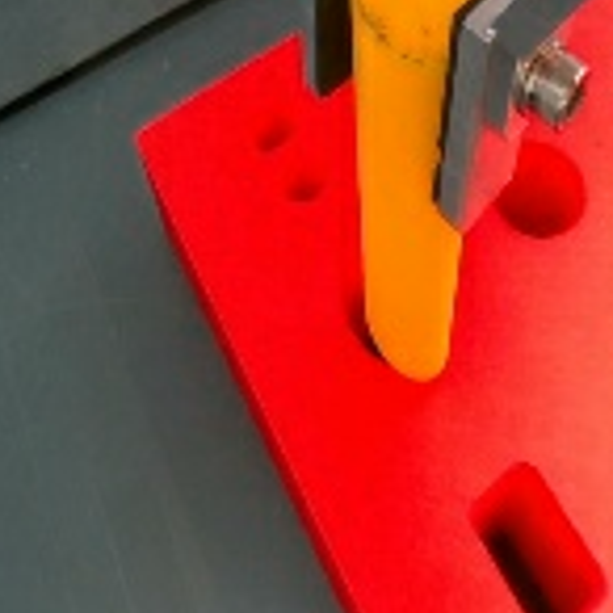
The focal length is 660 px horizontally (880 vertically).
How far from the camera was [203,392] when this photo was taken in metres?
0.28

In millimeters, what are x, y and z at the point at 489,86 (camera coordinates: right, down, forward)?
(32, -29, 111)

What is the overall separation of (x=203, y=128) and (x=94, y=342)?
0.277ft

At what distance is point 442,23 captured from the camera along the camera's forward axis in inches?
4.96

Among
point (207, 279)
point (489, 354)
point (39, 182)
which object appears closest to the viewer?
point (489, 354)

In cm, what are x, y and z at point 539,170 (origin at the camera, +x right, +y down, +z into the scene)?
(9.3, -4.1, 25.5)

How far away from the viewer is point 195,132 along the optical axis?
0.27m

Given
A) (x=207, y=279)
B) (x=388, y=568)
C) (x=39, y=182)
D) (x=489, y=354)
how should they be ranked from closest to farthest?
(x=388, y=568) < (x=489, y=354) < (x=207, y=279) < (x=39, y=182)

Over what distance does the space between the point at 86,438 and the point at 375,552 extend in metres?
0.13

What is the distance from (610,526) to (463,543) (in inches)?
1.71

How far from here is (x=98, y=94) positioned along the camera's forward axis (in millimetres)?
351

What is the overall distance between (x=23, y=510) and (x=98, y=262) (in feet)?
0.28

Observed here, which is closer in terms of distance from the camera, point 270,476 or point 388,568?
point 388,568

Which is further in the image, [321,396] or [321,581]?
[321,581]

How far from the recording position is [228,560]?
246 mm

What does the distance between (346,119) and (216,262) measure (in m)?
0.07

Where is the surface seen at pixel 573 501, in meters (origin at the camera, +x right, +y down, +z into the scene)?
(0.080, 0.044, 0.193)

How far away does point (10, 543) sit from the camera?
0.26m

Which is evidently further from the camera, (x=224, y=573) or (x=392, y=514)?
(x=224, y=573)

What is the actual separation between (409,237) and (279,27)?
228 mm

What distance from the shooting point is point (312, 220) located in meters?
0.24

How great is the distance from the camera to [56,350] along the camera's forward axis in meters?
0.29

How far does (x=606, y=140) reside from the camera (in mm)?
245
